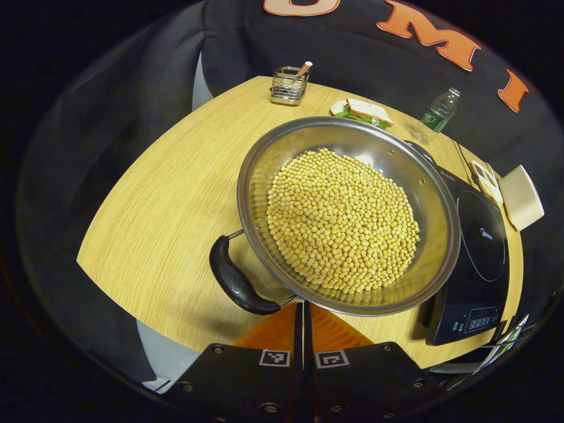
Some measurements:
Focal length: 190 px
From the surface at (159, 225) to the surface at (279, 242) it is 141 mm.
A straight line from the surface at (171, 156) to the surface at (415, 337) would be 445 mm long.
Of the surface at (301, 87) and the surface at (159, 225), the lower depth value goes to the surface at (159, 225).
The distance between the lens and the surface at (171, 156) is 240 mm.
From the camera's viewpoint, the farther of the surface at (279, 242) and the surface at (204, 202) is the surface at (204, 202).
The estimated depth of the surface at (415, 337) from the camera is 138 mm.
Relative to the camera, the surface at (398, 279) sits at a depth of 158 mm.
